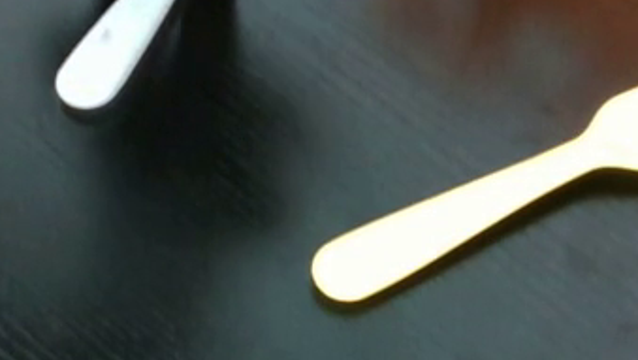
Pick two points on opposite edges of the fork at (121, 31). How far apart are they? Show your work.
Actual size: about 2.1 cm
Opposite edges: (102, 15), (146, 51)
Apparent size = sqrt((146 - 102)^2 + (51 - 15)^2) = 57 px
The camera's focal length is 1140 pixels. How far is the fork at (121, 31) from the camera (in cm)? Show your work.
Depth = focal length * actual size / apparent size = 1140 * 2.1 / 57 = 42.0 cm
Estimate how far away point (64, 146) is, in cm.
39.1
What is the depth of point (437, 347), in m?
0.365
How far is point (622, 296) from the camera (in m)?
0.379
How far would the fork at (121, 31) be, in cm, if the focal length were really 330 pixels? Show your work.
Depth = focal length * actual size / apparent size = 330 * 2.1 / 57 = 12.2 cm
